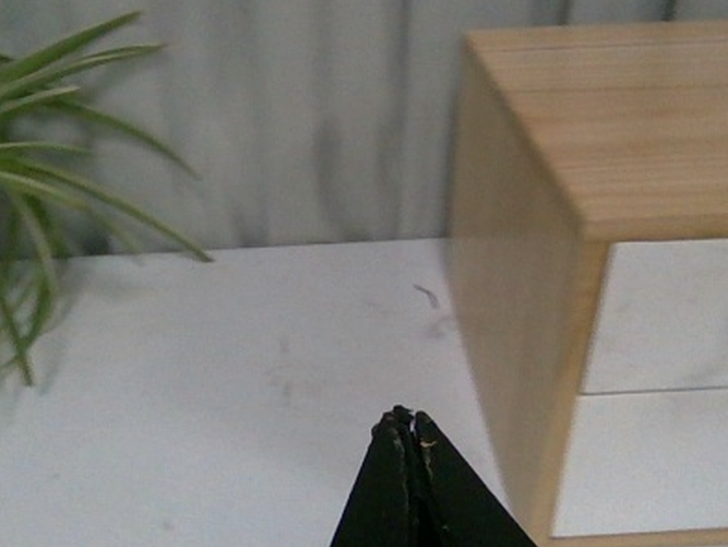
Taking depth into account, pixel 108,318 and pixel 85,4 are 23.5 cm apart.
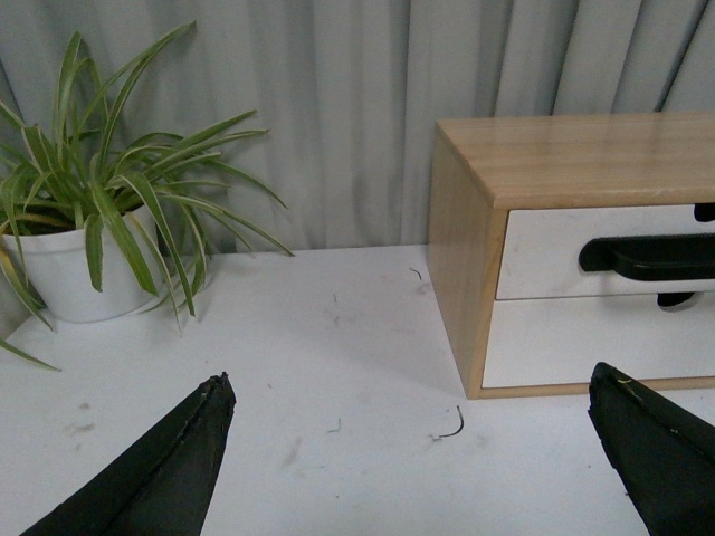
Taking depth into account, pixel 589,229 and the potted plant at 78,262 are 50.7 cm apart.
